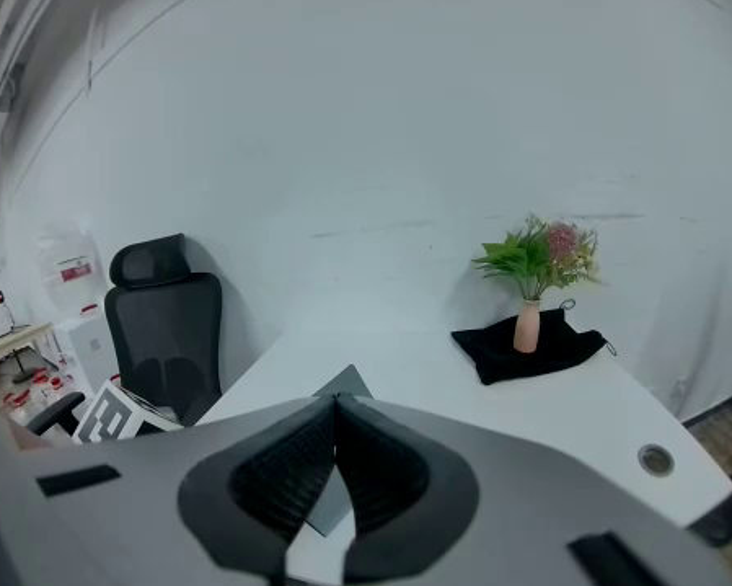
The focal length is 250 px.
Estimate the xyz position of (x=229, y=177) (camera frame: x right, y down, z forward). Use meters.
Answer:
(-0.408, -0.348, 0.627)

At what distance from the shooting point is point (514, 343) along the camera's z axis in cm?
56.5

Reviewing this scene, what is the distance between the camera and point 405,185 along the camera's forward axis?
0.582 m

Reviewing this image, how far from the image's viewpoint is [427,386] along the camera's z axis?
0.486 meters

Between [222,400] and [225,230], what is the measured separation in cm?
50.2

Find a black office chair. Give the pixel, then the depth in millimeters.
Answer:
(160,325), 681 millimeters

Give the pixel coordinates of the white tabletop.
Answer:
(560, 397)

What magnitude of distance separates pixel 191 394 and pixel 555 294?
1.164 metres

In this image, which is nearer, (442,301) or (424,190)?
(424,190)

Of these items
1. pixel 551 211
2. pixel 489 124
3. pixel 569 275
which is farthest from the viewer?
pixel 551 211

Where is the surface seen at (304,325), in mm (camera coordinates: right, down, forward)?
(-191, 103, 748)

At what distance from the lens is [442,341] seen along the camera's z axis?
644 mm

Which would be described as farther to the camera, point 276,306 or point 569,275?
point 276,306

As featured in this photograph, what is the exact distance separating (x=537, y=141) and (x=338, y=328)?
745mm

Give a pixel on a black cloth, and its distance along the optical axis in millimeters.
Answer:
(537, 351), 529 millimeters

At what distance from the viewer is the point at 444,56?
18.00 inches

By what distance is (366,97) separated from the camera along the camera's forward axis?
51.8 cm

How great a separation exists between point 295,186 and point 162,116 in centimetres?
62.6

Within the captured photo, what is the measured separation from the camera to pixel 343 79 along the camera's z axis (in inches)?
19.94

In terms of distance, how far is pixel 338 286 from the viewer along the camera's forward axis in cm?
69.2
